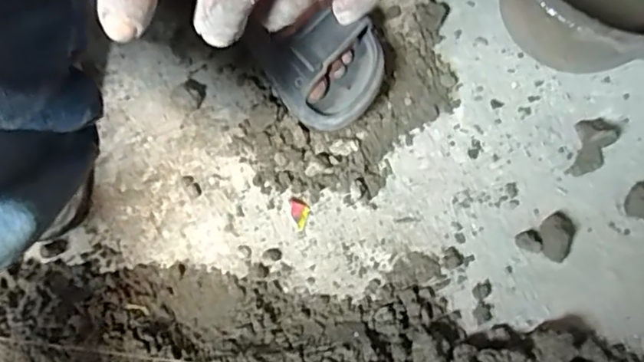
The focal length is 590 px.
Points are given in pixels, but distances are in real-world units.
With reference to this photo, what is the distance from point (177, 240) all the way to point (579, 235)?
390 mm

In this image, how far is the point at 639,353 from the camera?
546mm

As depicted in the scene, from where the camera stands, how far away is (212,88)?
0.620 meters

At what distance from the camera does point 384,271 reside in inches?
22.23

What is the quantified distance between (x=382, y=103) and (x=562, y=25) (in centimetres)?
19.1

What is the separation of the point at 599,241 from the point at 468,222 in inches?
5.00

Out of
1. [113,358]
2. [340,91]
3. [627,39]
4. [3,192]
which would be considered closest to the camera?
[3,192]

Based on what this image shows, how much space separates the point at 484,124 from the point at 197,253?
314 millimetres

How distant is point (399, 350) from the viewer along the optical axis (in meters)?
0.523

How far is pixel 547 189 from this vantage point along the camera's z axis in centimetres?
58.7

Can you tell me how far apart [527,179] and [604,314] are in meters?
0.144

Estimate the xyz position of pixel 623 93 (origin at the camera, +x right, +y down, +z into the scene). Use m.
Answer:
(0.313, -0.091, 0.614)

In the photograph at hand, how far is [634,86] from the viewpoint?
612 mm

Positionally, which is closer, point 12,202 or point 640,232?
point 12,202

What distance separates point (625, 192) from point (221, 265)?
40.0cm

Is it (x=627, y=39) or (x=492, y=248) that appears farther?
(x=492, y=248)

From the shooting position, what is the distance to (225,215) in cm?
58.4

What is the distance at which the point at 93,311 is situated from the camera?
0.534m

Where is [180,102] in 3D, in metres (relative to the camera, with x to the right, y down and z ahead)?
(-0.143, -0.079, 0.597)

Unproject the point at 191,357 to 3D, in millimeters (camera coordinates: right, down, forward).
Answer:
(-114, 154, 516)

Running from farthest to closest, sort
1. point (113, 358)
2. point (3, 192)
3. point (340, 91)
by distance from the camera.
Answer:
point (340, 91), point (113, 358), point (3, 192)

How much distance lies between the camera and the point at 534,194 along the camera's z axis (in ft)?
1.917

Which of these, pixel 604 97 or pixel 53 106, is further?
pixel 604 97
